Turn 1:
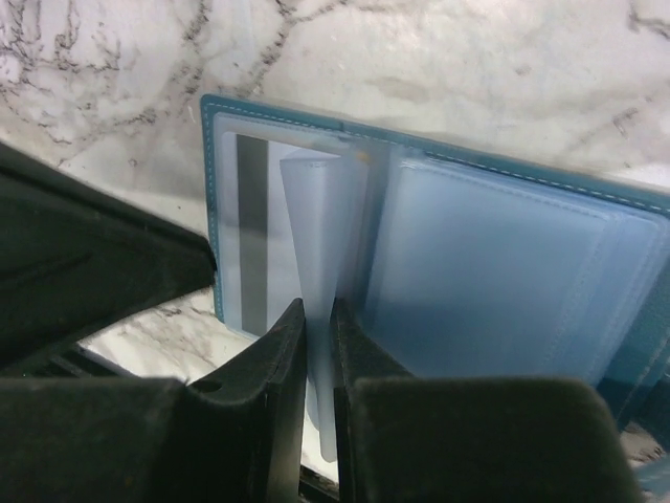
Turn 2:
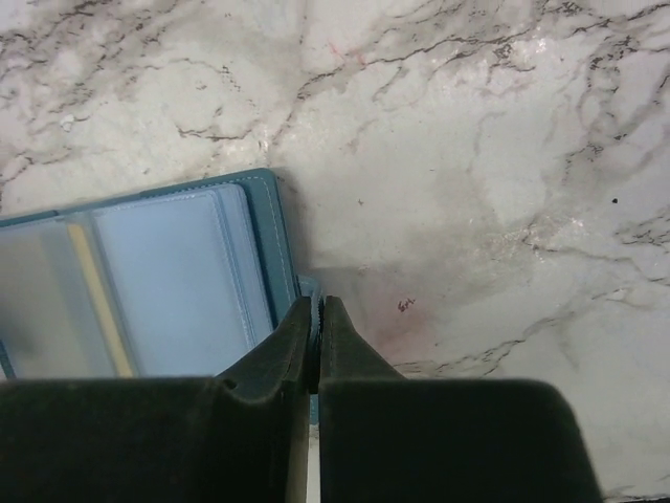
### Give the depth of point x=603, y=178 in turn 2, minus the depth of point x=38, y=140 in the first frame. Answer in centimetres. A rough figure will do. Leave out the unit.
-9

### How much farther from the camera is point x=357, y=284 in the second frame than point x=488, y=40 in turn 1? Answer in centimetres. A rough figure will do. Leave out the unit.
6

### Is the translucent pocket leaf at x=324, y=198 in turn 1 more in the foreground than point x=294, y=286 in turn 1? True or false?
true

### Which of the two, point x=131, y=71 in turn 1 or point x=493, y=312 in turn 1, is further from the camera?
point x=131, y=71 in turn 1

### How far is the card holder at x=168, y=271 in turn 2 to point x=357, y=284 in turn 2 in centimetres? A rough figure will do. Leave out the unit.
8

